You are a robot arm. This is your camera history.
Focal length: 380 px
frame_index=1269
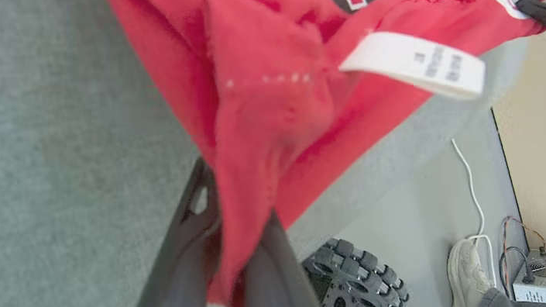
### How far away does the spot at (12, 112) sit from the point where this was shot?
89 mm.

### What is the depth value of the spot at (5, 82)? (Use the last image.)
87 mm.

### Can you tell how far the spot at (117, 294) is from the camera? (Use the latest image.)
110 mm.

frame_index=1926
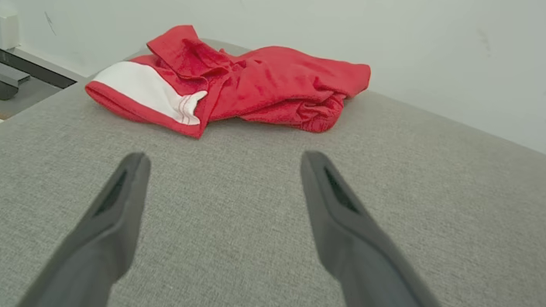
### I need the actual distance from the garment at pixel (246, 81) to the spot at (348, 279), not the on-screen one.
279 mm.

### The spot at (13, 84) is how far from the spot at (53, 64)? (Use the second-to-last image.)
11 mm.

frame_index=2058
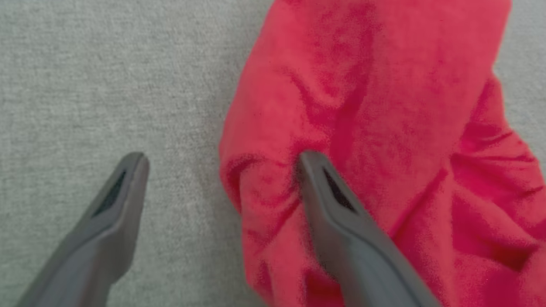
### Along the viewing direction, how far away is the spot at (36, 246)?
96 mm.

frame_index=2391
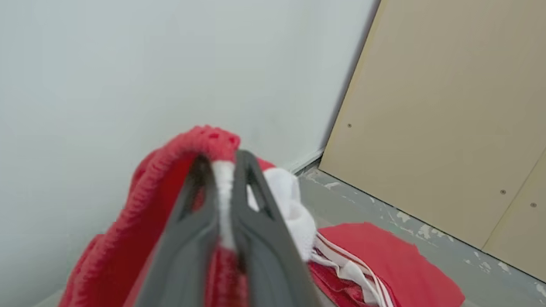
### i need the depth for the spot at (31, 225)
456 mm.

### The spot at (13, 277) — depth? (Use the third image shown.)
91 mm.

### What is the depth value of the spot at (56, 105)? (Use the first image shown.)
96 mm.

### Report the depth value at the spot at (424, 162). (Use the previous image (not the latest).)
108 mm.

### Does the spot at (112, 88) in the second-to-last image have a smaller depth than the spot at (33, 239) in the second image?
Yes.

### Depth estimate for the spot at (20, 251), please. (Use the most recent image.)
458 mm.

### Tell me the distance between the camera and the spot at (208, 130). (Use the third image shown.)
133 mm.

